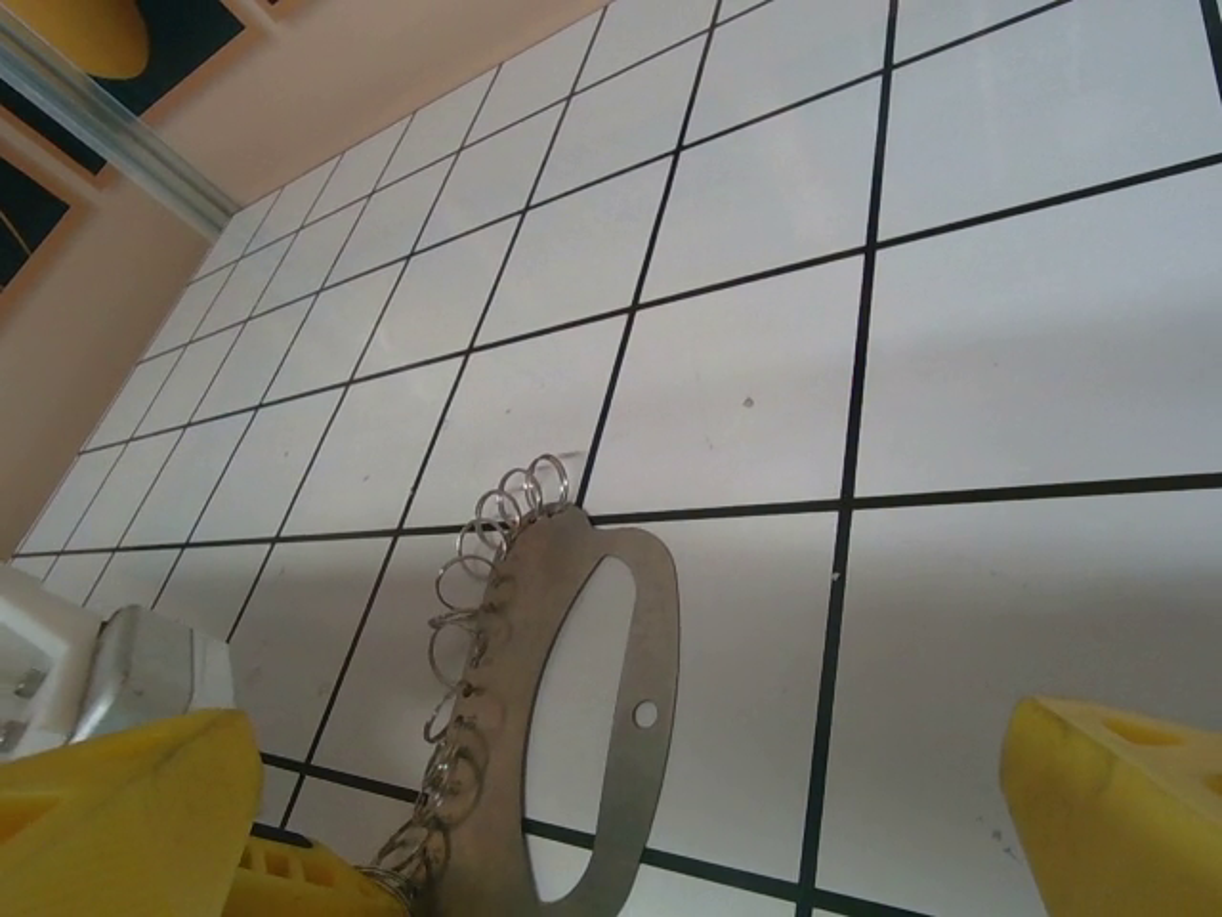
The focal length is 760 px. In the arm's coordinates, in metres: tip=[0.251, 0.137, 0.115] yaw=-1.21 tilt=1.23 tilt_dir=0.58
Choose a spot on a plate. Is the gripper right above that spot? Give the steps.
Plate: pixel (506, 726)
Where the gripper would land: (892, 890)
Error right in the image ≈ -0.109 m
Error up in the image ≈ 0.058 m
Image right, in the arm's axes = (cos(yaw), sin(yaw)) = (cos(-1.21), sin(-1.21)) = (0.353, -0.936)
Image up, in the arm's axes = (-sin(yaw), cos(yaw)) = (0.936, 0.353)
Move = error right × image right + error up × image up = -0.109 × (0.353, -0.936) + 0.058 × (0.936, 0.353) = (0.016, 0.122) m
Target = tip + move = (0.251, 0.137) + (0.016, 0.122) = (0.267, 0.259) m
Distance to move = √(0.016² + 0.122²) = 0.123 m
Lined up (within 0.02 m)? 0.123 ≥ 0.02, so no
